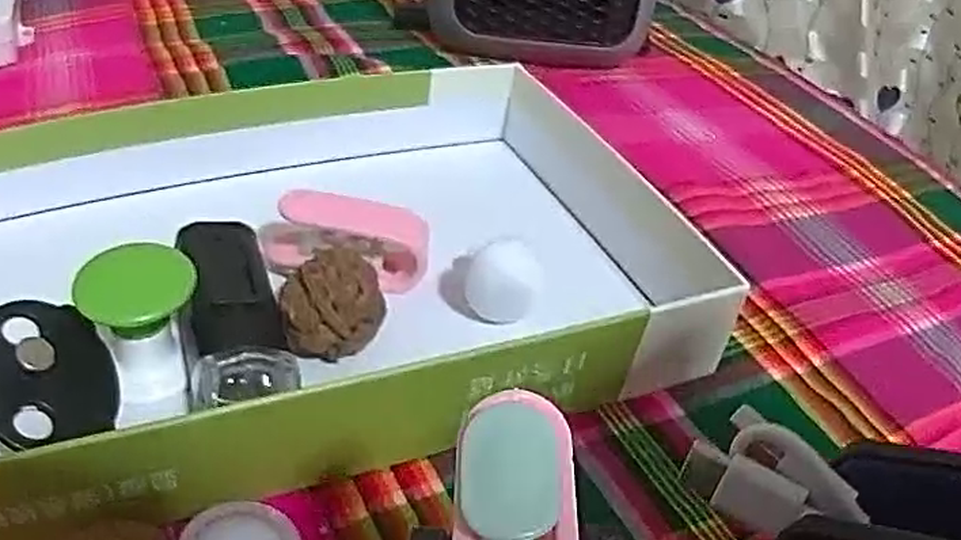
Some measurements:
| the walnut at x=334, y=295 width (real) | 0.03 meters. |
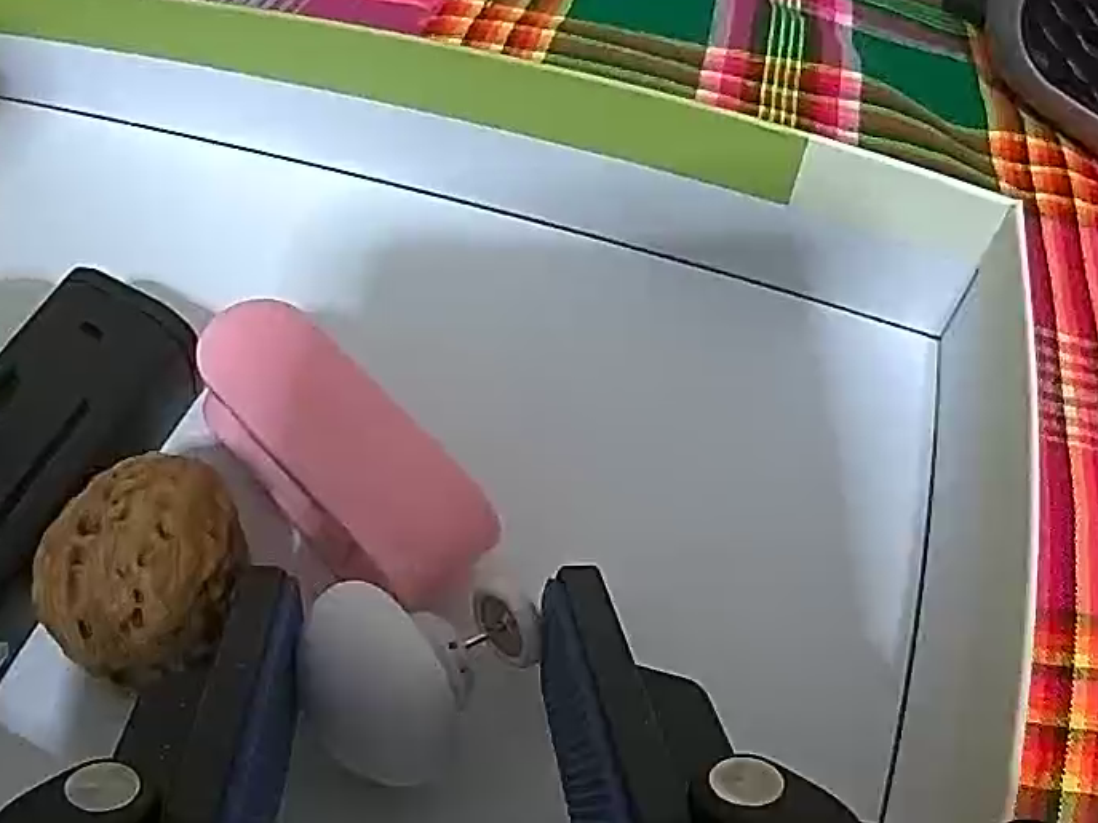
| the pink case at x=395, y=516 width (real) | 0.02 meters. |
